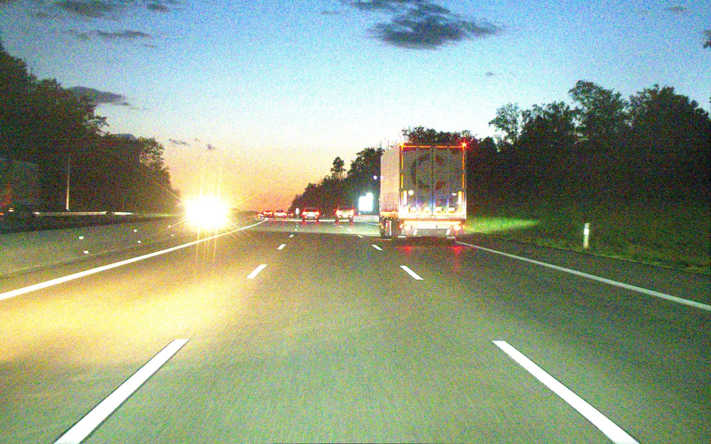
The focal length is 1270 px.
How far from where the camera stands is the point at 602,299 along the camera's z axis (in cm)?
2107

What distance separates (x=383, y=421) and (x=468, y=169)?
39322mm

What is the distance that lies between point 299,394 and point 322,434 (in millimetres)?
1762

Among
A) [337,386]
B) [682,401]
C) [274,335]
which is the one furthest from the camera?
[274,335]

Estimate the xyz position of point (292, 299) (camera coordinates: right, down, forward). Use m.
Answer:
(-0.98, 1.31, 20.46)

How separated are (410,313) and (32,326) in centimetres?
537

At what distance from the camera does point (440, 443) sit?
8204mm

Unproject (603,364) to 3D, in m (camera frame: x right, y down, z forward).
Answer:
(2.46, 1.43, 12.45)

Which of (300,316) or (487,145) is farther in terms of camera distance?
(487,145)

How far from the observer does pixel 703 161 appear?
6200 centimetres

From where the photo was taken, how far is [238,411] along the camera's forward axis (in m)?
9.43

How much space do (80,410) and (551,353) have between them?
224 inches

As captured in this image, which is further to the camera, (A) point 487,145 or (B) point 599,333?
(A) point 487,145

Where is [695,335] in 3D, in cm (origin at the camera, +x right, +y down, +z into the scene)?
(414, 142, 1535)

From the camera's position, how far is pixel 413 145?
156 ft

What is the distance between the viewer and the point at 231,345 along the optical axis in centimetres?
1387

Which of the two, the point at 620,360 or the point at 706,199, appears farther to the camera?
the point at 706,199

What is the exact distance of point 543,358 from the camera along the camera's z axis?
12.9 metres

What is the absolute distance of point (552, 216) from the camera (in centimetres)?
7784

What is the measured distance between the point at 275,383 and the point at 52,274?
17124mm

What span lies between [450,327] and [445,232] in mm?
32108

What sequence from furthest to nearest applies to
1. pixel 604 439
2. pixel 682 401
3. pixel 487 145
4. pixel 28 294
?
pixel 487 145
pixel 28 294
pixel 682 401
pixel 604 439

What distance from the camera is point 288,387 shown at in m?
10.7
